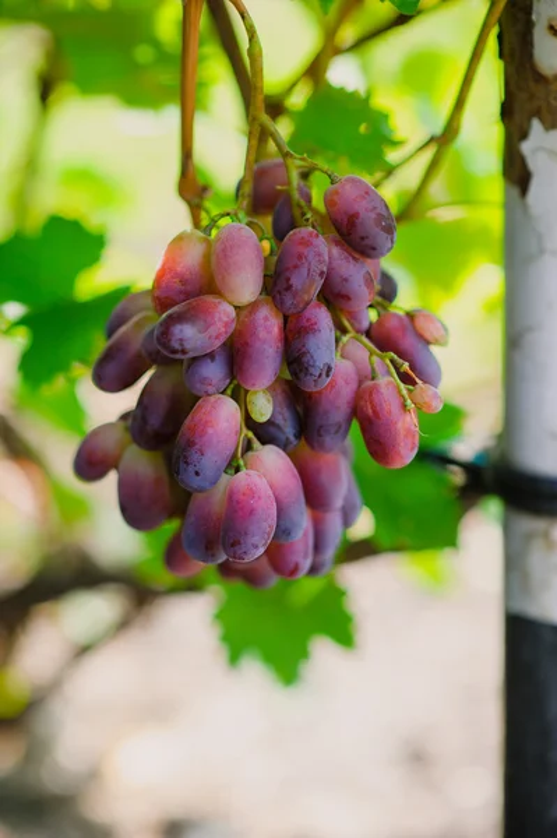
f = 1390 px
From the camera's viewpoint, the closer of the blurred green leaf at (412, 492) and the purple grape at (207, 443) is the purple grape.
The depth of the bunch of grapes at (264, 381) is 41 centimeters.
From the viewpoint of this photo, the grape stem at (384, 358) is 42 centimeters away.
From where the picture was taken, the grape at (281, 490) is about 43 centimeters away.
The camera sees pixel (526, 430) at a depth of 48 centimeters.
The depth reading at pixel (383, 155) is 51 centimeters.
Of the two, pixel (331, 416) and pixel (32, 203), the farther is pixel (32, 203).
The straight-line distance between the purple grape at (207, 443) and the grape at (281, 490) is 3 centimeters.
